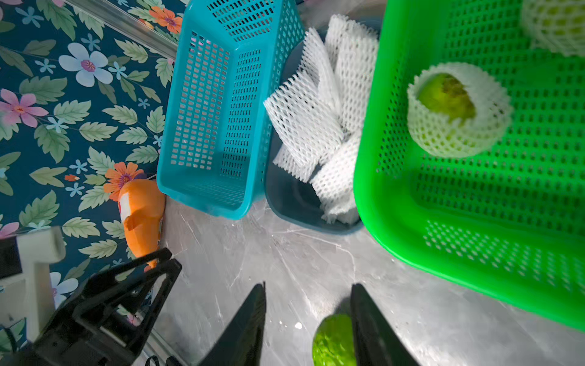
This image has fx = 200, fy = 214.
<question>how far left-right is the green basket at <482, 219> relative to the hand</question>
<answer>right: 188 millimeters</answer>
<question>From the tips of the fingers, how far forward along the approach axis is the green basket at <482, 219>?</question>
<answer>114 millimeters</answer>
